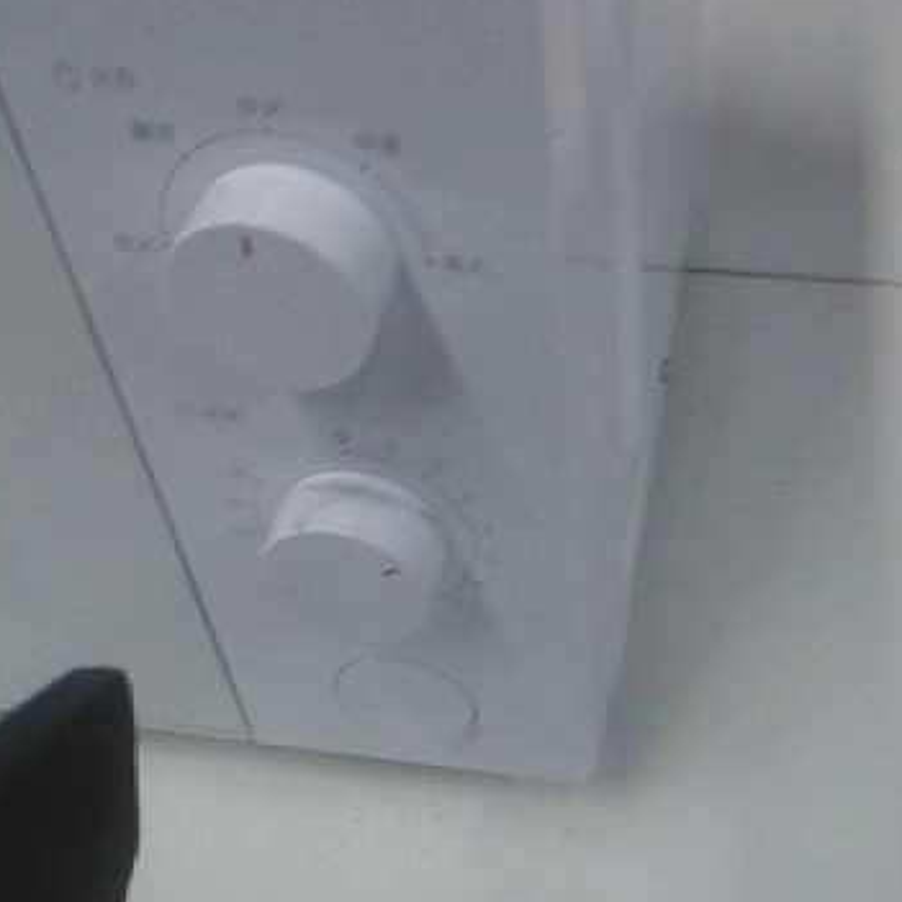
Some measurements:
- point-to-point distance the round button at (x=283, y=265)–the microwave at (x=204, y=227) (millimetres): 14
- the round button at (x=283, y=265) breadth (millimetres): 34
